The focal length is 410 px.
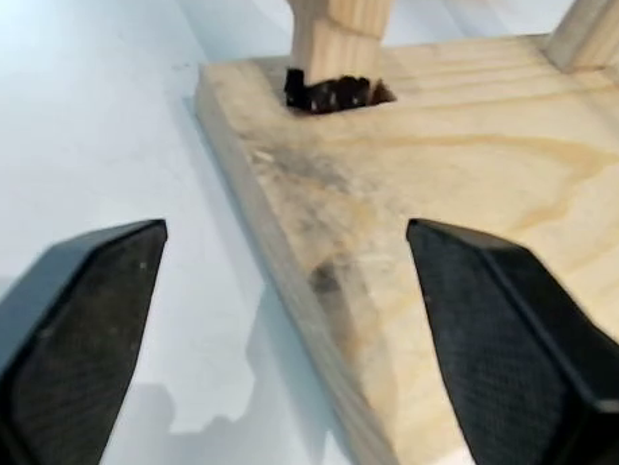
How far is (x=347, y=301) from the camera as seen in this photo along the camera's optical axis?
0.116 metres

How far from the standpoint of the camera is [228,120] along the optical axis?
0.139m

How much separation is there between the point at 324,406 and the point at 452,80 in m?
0.151

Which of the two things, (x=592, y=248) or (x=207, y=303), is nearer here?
(x=207, y=303)

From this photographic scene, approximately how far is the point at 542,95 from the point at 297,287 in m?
0.164

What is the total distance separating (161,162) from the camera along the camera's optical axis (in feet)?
0.456

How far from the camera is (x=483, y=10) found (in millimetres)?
275

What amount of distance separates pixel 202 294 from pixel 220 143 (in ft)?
0.186

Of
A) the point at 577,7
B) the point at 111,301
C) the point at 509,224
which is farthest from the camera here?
the point at 577,7

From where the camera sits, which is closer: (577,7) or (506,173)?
(506,173)

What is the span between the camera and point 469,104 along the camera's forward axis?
7.17 inches

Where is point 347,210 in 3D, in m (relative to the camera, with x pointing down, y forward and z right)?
(-0.007, 0.132, 0.012)

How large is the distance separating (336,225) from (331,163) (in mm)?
25

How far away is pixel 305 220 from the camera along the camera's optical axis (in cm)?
12.6

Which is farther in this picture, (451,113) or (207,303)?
(451,113)

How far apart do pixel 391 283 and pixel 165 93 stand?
0.113 metres

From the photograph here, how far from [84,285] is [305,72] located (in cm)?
11.8

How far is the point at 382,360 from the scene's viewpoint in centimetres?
11.1

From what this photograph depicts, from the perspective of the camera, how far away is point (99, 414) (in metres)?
0.069

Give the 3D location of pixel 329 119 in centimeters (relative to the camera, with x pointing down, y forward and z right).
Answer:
(-4.2, 15.2, 0.7)

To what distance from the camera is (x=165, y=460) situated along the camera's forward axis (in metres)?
0.096

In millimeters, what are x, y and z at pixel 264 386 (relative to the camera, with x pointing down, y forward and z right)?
(41, 110, -12)

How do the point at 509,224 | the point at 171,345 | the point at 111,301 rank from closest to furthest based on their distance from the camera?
the point at 111,301 < the point at 171,345 < the point at 509,224
